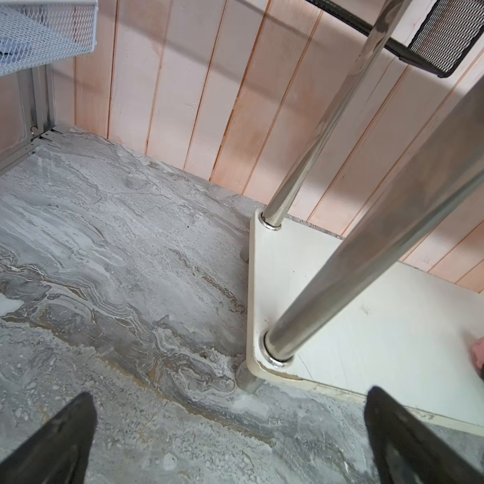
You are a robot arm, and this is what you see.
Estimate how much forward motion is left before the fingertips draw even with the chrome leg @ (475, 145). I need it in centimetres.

Roughly 4.5 centimetres ahead of the tips.

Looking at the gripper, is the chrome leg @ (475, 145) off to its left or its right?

Hmm, right.

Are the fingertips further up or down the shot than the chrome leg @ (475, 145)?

The fingertips are further down in the shot.

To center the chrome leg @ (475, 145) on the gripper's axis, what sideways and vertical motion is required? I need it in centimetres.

The gripper should go 9.3 centimetres to the right and 7.4 centimetres up.

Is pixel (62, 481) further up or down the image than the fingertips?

In the image, pixel (62, 481) appears further down.

